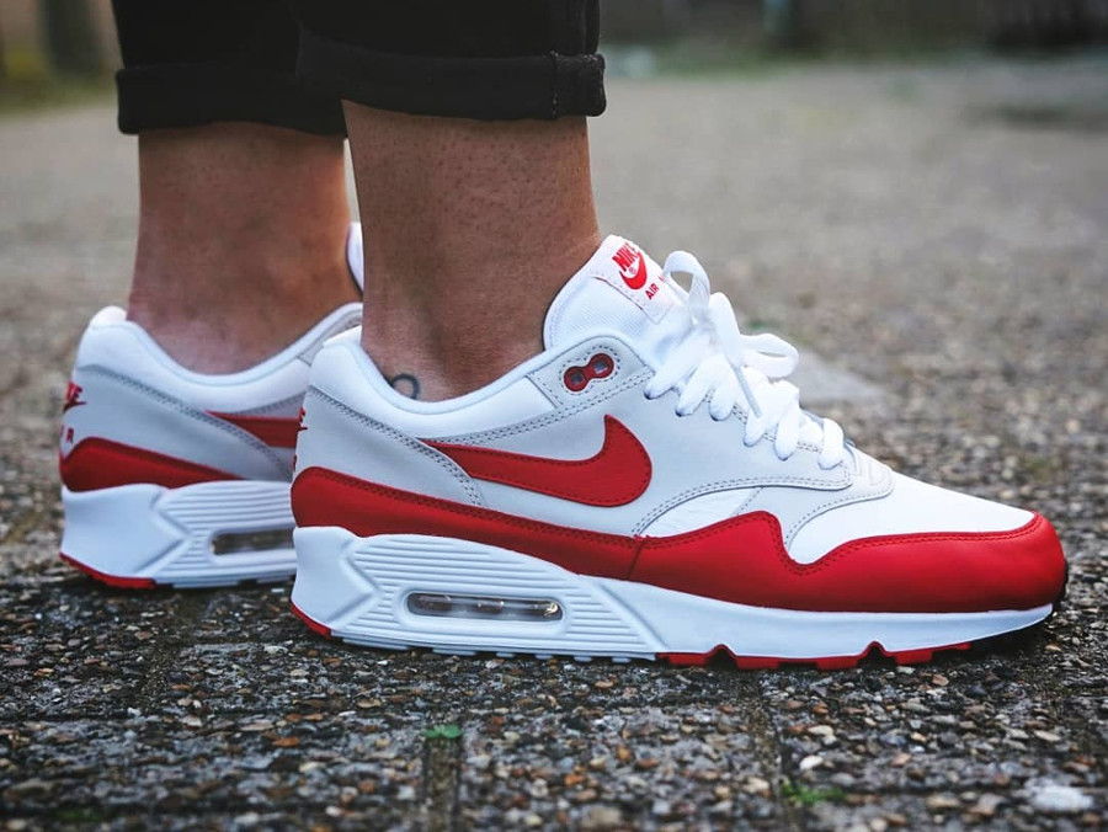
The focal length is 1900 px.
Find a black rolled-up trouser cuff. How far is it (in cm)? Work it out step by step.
Position in the image: (454, 83)
Endpoints: (297, 68), (602, 92)
Span in the image = √((602 - 297)² + (92 - 68)²) = 306 px
Real span ≈ 11.0 cm
Depth = focal length · real span / span in the image = 1900 · 11.0 / 306 = 68.3 cm
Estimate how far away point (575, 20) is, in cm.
68.8
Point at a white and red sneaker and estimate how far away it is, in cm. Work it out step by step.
Position in the image: (637, 502)
Endpoints: (298, 465), (1061, 552)
Span in the image = √((1061 - 298)² + (552 - 465)²) = 768 px
Real span ≈ 28.9 cm
Depth = focal length · real span / span in the image = 1900 · 28.9 / 768 = 71.5 cm
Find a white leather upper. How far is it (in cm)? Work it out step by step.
Position in the image: (575, 430)
Endpoints: (314, 380), (1028, 513)
Span in the image = √((1028 - 314)² + (513 - 380)²) = 726 px
Real span ≈ 27.4 cm
Depth = focal length · real span / span in the image = 1900 · 27.4 / 726 = 71.7 cm
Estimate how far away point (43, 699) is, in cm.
69.3
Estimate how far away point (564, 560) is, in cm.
72.2
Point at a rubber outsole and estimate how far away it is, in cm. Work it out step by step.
Position in the image: (726, 656)
Endpoints: (289, 607), (1034, 632)
Span in the image = √((1034 - 289)² + (632 - 607)²) = 745 px
Real span ≈ 27.8 cm
Depth = focal length · real span / span in the image = 1900 · 27.8 / 745 = 70.9 cm
